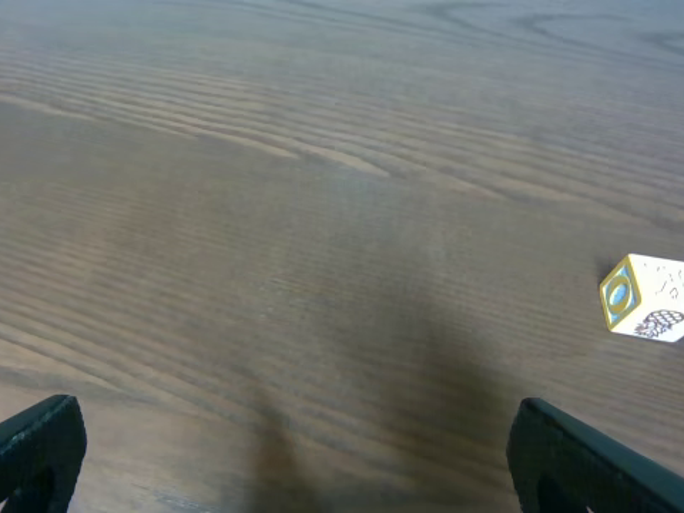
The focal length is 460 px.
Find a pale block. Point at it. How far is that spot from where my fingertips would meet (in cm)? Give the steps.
Where the fingertips would meet: pixel (288, 421), depth ≈ 9.5 cm
Pale block: pixel (654, 298), depth ≈ 21.0 cm
Ahead = object depth - fingertip depth = 21.0 - 9.5 = 11.5 cm
Right of the fingertips ≈ 16.7 cm
Down from the fingertips ≈ -1.5 cm
Straight-line distance = sqrt(ahead^2 + right^2 + down^2) = sqrt(11.5^2 + 16.7^2 + (-1.5)^2) = 20.3 cm
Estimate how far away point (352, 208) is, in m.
0.29
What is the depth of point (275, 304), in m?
0.24
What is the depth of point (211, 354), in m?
0.23
